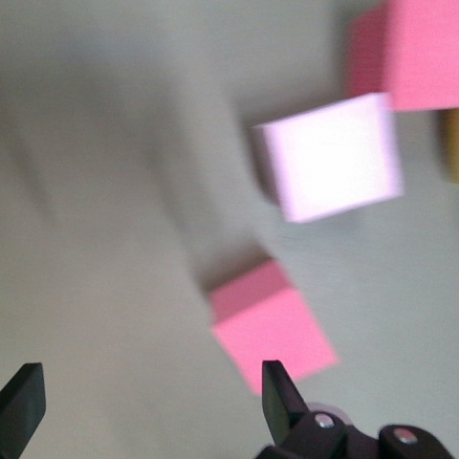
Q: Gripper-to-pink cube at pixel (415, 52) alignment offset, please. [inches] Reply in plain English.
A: Needs 5.4 inches to the right and 5.9 inches up to point at the pink cube at pixel (415, 52).
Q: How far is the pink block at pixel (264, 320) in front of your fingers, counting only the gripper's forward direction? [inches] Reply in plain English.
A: I'd say 2.9 inches.
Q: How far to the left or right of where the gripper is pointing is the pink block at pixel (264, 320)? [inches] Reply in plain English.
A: From here, 2.6 inches to the right.
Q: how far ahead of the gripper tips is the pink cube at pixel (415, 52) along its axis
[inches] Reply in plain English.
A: 1.8 inches along the approach axis.
